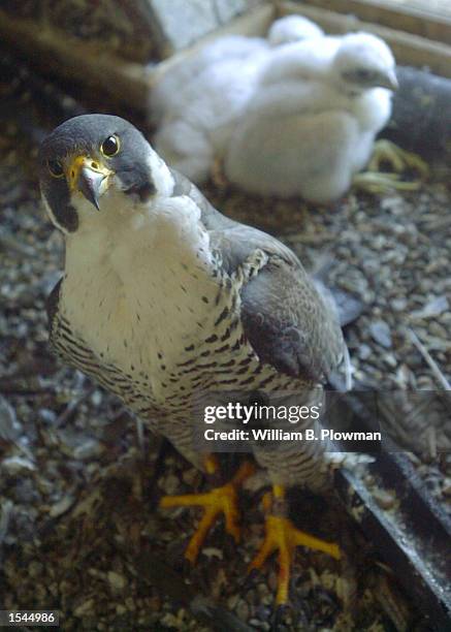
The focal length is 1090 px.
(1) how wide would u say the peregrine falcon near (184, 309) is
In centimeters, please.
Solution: 14 centimeters, roughly.
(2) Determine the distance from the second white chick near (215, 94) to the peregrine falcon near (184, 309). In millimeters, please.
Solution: Roughly 415 millimeters.
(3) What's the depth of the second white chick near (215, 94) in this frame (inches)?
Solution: Its depth is about 40 inches.
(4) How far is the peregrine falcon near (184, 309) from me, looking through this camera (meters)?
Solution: Its depth is about 0.64 meters.
